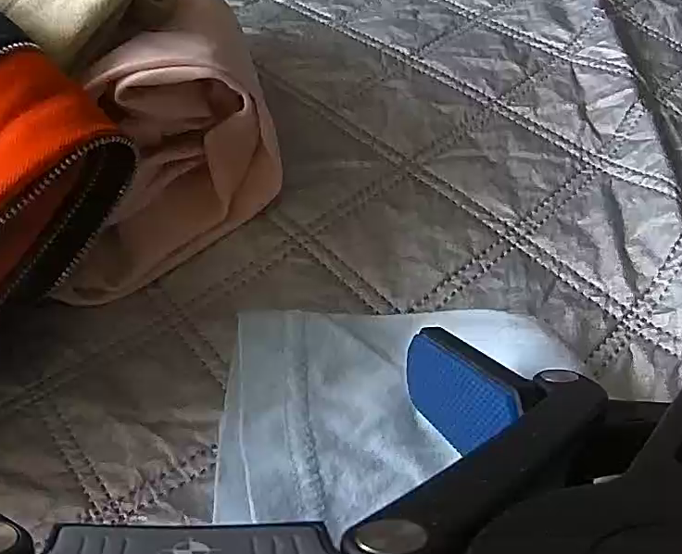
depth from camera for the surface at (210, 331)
21.5 cm
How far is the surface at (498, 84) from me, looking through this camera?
28.2 cm
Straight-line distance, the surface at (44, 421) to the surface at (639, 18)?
31.4 cm
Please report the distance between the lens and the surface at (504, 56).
29.6 cm
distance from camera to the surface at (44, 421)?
19.6 cm
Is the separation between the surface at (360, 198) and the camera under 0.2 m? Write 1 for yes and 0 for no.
0
